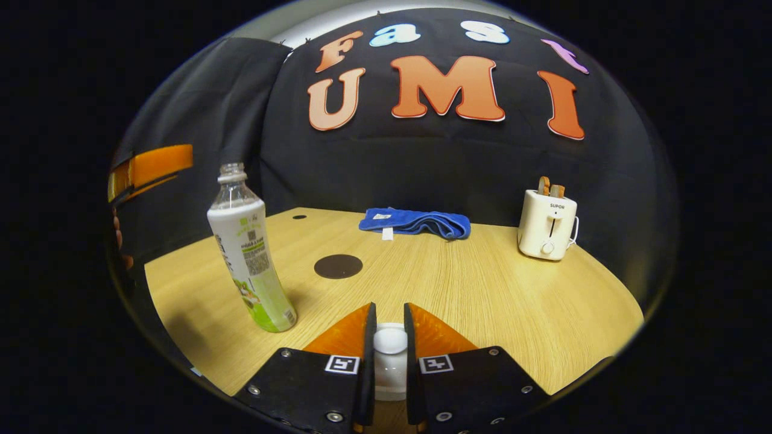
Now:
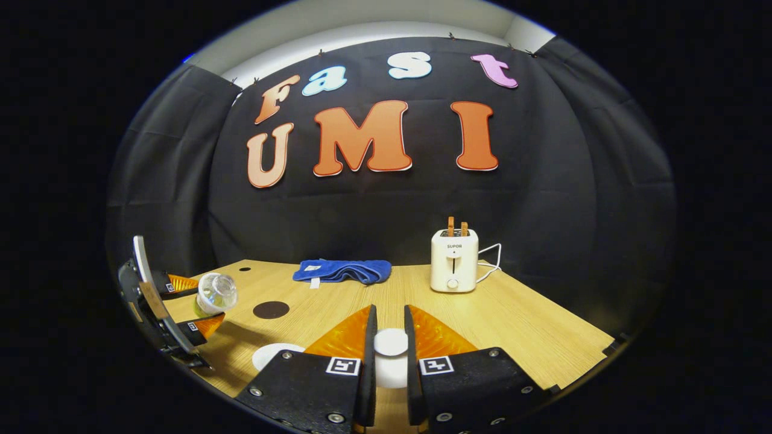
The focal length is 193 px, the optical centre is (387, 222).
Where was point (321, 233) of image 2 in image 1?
[395, 180]
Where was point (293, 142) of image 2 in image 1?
[365, 85]
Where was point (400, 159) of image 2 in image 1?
[493, 110]
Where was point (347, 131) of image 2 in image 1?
[431, 76]
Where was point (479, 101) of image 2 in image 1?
[562, 76]
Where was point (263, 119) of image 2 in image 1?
[326, 67]
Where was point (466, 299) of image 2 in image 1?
[554, 269]
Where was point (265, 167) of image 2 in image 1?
[331, 110]
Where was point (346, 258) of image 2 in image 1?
[422, 209]
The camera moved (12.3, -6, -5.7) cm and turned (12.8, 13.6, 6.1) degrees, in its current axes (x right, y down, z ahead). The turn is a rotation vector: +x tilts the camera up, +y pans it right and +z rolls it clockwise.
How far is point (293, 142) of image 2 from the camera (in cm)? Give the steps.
In image 1: (365, 85)
Lens distortion: too large to triangulate
Estimated depth ≈ 70.1 cm
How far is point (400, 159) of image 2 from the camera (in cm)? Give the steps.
In image 1: (493, 110)
Lens distortion: too large to triangulate
Estimated depth ≈ 64.4 cm
